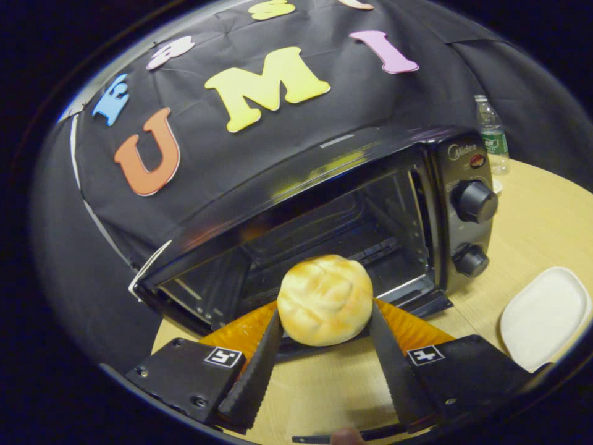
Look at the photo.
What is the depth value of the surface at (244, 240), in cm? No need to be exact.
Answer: ~12 centimeters
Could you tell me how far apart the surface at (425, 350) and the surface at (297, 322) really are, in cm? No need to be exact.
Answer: ~8 centimeters
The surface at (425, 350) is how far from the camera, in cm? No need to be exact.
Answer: ~5 centimeters
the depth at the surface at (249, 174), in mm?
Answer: ~571 millimeters
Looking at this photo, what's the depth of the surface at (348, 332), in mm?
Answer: ~100 millimeters
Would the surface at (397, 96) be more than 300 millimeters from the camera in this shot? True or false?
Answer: true
